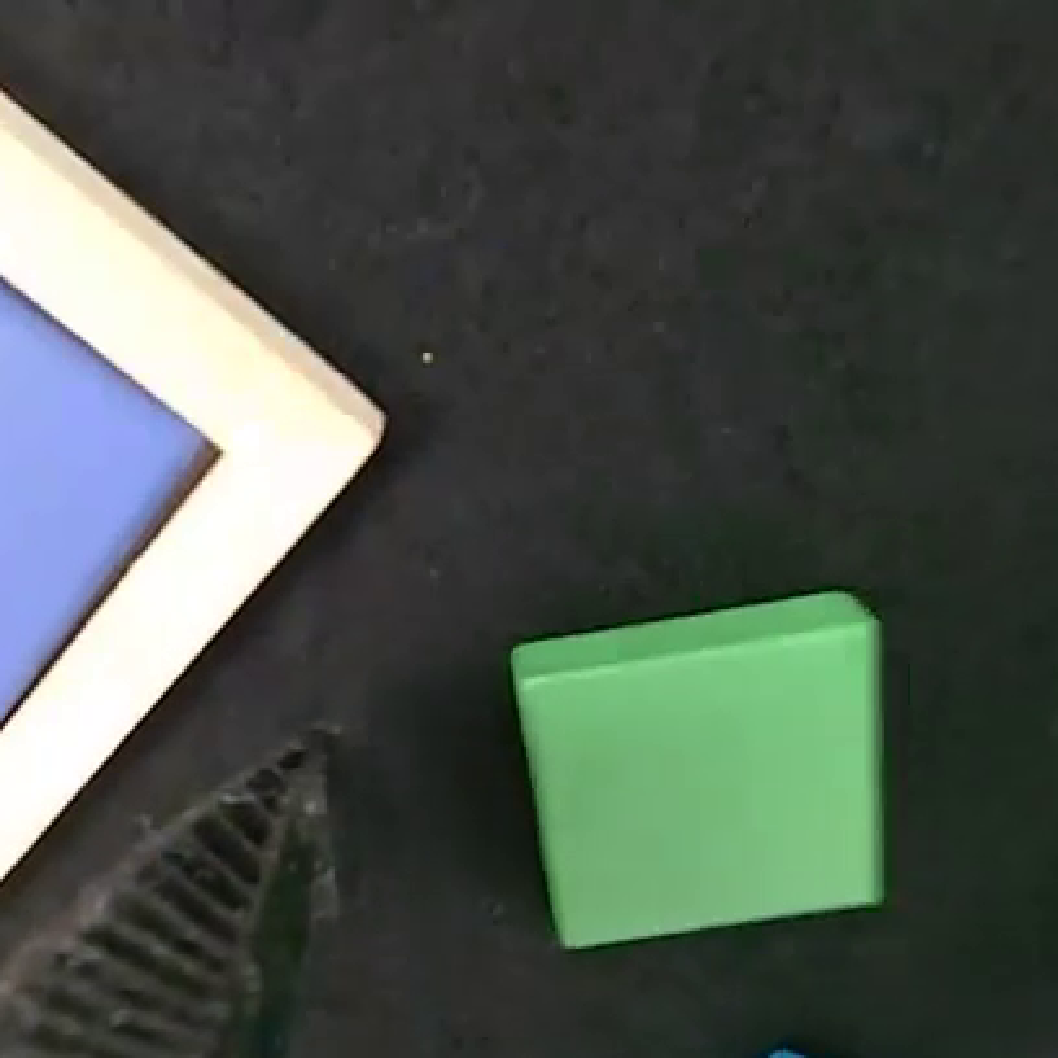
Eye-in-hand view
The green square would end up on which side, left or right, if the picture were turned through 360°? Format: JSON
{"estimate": "right"}
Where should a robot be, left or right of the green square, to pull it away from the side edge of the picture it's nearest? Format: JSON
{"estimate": "left"}
